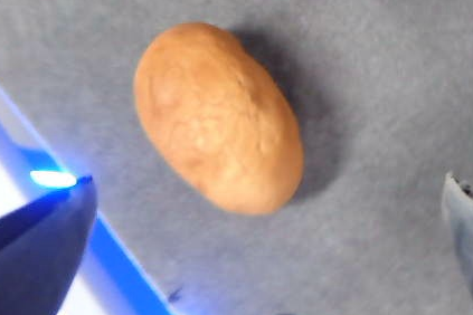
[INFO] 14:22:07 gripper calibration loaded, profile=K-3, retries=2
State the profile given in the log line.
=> K-3
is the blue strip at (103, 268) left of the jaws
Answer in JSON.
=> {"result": true}
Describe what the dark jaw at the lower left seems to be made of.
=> It seems to be made of hard plastic or metal.
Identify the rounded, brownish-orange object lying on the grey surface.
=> It looks like a potato.
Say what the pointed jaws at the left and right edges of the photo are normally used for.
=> They are normally used to grip and pick up objects.
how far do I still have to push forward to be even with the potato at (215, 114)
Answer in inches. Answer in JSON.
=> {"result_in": 3.3}
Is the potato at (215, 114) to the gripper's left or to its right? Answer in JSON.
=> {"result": "left"}
